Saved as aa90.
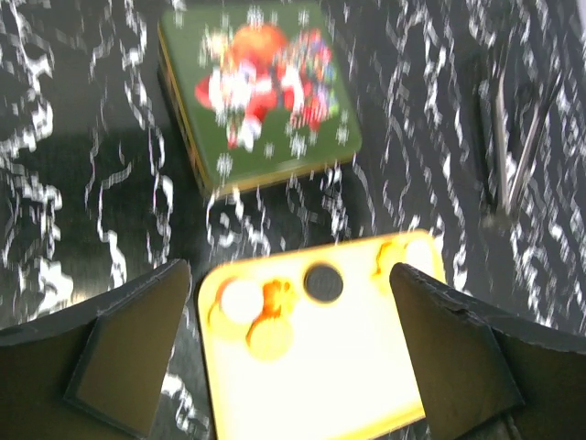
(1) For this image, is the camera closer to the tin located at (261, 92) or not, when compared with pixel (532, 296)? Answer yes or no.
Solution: Yes
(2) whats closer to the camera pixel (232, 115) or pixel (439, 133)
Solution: Pixel (232, 115)
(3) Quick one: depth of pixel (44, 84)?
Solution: 32.8 cm
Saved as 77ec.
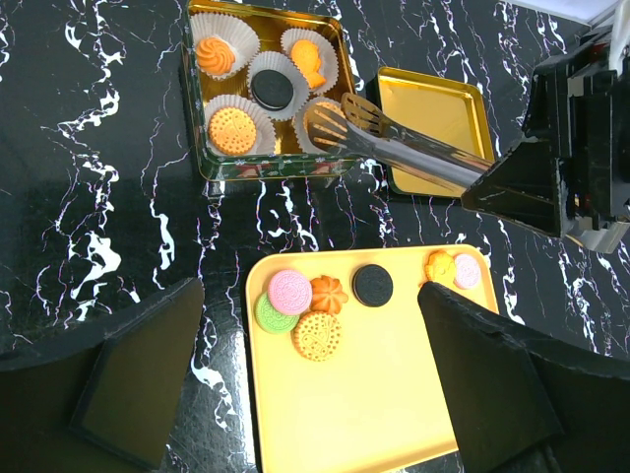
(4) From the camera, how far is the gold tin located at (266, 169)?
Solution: 38.3 cm
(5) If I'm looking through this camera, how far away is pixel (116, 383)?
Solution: 8.4 cm
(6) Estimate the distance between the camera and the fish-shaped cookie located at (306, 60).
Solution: 43.9 cm
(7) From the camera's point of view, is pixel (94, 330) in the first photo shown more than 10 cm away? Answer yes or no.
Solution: No
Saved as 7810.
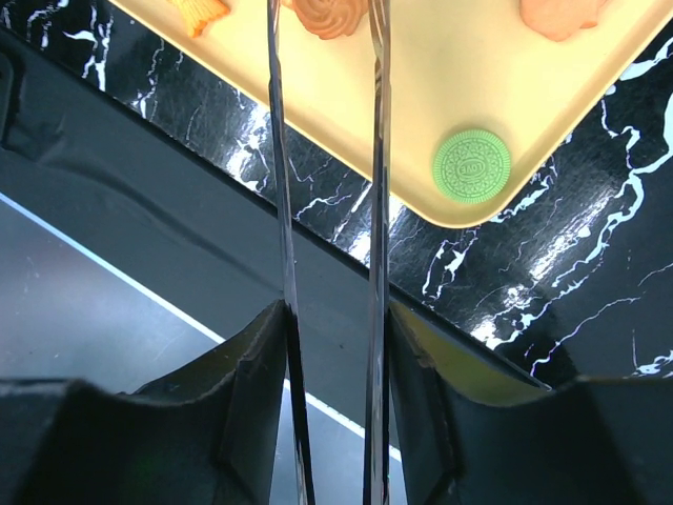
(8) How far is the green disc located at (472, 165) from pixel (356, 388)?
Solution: 19.6 cm
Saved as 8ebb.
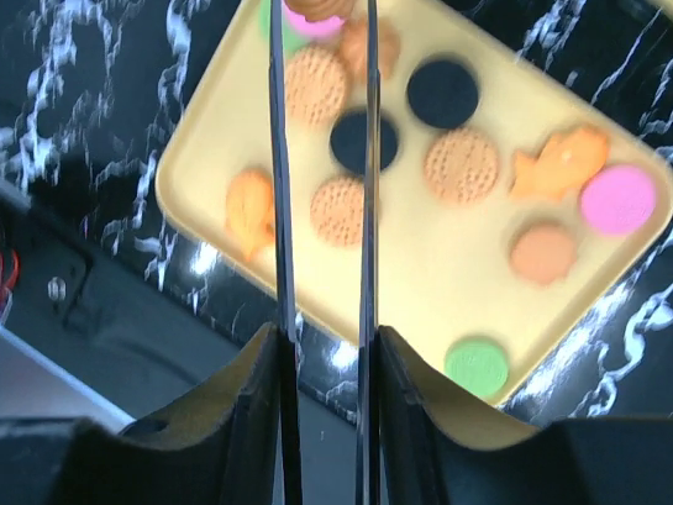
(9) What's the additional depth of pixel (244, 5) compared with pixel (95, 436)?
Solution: 28.9 cm
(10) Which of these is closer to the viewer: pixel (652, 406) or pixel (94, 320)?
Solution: Pixel (652, 406)
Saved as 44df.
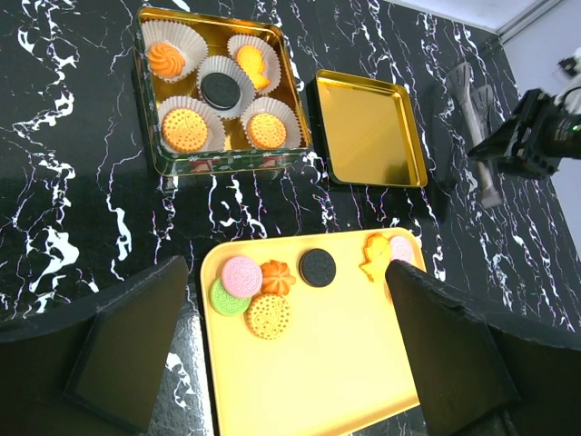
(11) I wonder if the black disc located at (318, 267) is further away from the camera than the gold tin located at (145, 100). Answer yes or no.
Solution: Yes
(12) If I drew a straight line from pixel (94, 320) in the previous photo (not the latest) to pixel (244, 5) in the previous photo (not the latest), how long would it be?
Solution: 27.8 cm
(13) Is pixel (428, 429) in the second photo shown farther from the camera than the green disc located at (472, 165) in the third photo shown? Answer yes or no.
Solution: Yes
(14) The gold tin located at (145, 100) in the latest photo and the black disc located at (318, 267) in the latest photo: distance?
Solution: 25.8 cm
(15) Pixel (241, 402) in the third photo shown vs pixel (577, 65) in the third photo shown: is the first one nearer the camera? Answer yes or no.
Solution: Yes
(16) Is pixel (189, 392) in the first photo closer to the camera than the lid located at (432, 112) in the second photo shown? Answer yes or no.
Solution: Yes
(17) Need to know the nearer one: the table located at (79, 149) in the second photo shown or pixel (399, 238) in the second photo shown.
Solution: The table located at (79, 149) in the second photo shown
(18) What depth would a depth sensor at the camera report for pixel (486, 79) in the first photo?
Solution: 54.2 cm
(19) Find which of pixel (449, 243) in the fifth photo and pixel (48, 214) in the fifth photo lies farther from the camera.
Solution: Pixel (449, 243) in the fifth photo
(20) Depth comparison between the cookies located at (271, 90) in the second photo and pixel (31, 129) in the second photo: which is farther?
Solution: The cookies located at (271, 90) in the second photo
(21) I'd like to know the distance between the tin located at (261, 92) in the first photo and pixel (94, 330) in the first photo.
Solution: 29.9 cm
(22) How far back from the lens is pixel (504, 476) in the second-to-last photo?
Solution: 3.9 cm
